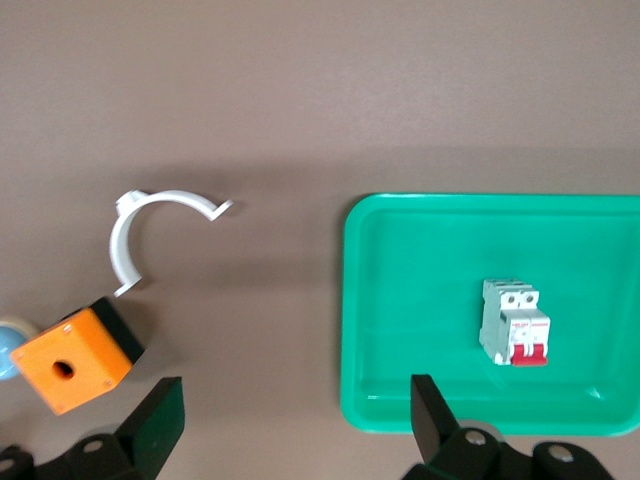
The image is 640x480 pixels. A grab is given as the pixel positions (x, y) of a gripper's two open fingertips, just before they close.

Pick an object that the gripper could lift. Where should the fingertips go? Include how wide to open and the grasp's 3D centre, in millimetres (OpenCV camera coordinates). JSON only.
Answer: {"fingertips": [[471, 336], [559, 314]], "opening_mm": 85, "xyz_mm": [185, 81, 369]}

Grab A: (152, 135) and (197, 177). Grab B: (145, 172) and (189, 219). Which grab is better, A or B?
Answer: B

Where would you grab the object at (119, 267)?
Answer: [[118, 186], [148, 219]]

